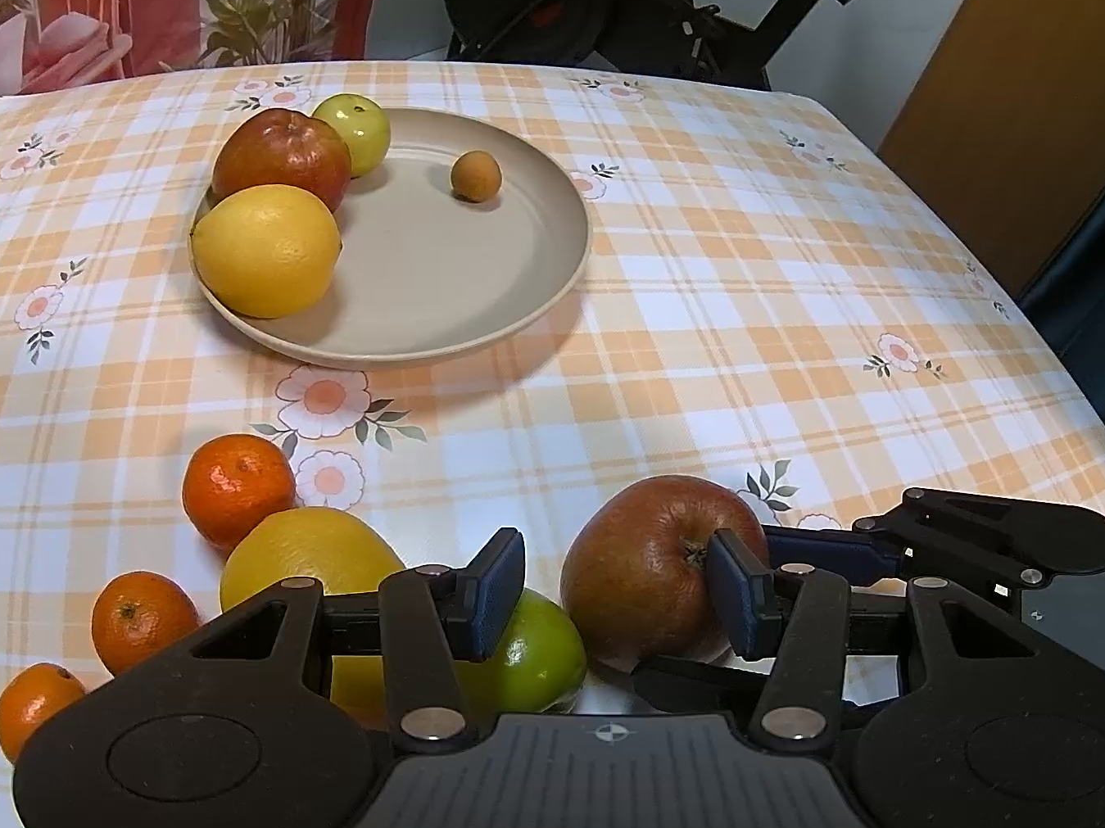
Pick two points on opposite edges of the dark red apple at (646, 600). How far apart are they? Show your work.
Real span ≈ 6.1 cm
Endpoints: (614, 667), (705, 481)
Span in pixels = √((705 - 614)² + (667 - 481)²) = 207 px
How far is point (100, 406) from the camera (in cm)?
18.8
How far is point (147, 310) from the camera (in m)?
0.22
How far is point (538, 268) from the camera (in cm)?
29.2
